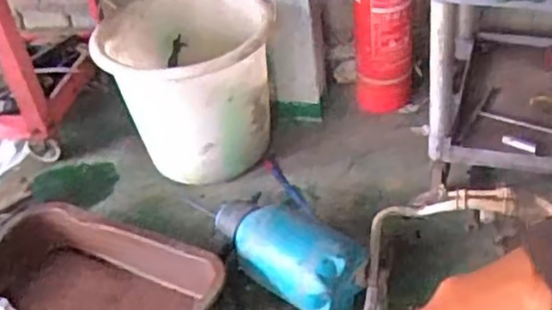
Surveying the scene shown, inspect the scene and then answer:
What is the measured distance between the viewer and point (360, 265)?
1.071 metres

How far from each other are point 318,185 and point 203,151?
9.13 inches

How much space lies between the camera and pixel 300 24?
1.369 meters

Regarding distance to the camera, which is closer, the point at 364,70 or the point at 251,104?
the point at 251,104

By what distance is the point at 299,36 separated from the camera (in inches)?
54.40

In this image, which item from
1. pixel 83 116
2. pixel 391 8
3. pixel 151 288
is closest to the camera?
pixel 151 288

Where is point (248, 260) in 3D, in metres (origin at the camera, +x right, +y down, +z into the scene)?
(-0.041, 0.169, 1.129)

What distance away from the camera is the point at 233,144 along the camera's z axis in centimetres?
129.3

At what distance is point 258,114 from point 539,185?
55.0 cm

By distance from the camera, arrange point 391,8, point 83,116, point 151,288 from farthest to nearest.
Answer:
point 83,116 → point 391,8 → point 151,288

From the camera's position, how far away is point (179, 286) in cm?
116.4

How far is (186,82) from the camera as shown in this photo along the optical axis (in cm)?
117.0

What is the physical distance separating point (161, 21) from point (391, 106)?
52.4 cm

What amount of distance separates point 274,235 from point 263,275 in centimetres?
7.7

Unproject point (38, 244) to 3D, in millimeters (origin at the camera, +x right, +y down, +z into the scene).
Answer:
(-377, 140, 1174)

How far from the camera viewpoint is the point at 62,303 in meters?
1.175

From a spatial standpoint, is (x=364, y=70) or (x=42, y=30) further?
(x=42, y=30)

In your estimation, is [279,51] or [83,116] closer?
[279,51]

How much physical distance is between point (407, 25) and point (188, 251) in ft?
2.102

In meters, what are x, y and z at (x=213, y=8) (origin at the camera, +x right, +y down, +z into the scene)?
(-0.125, -0.300, 1.383)

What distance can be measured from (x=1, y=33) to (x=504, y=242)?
3.090 feet

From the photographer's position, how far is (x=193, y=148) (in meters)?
1.282

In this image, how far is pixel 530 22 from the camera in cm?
142.7
